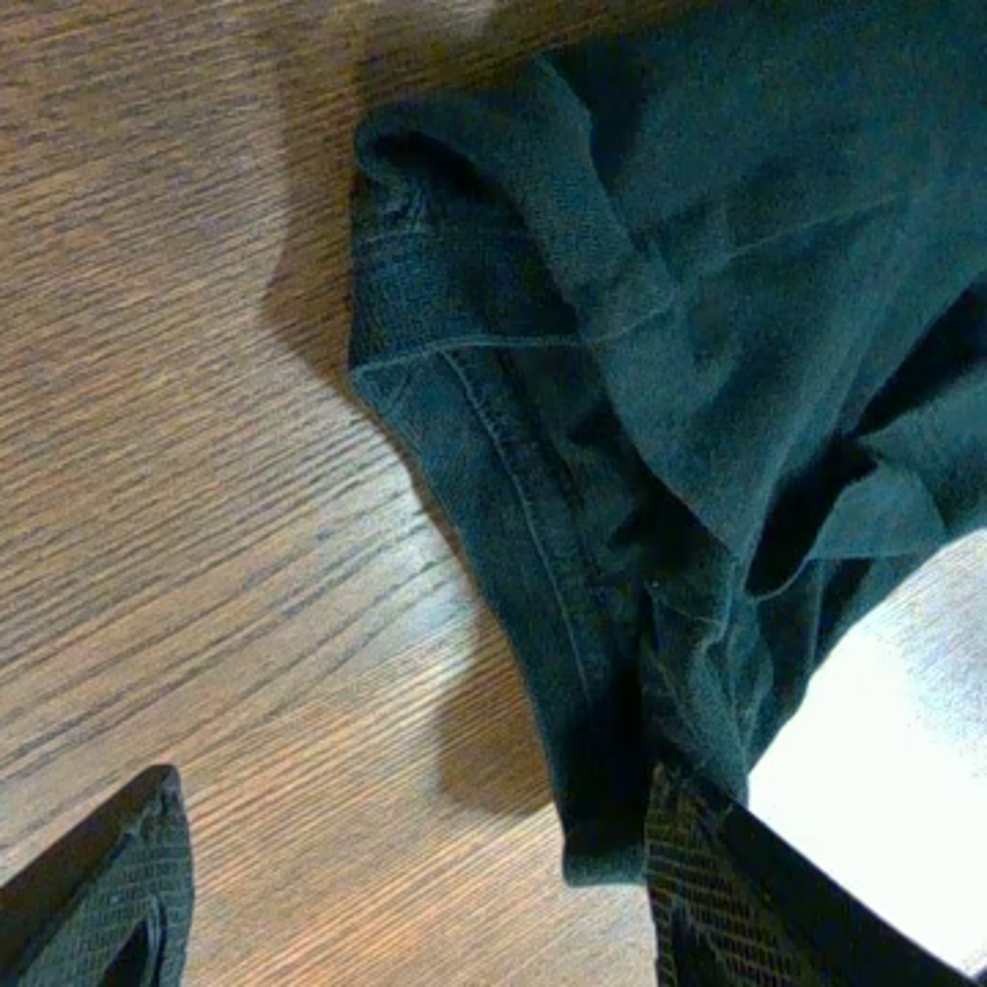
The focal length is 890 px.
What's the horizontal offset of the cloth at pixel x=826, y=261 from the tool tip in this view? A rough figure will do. Should be 74 millimeters to the right.
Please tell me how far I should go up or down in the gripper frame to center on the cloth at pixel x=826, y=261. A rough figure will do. Shift 39 millimeters up.
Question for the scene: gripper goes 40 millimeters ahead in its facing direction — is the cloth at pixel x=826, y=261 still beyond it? yes
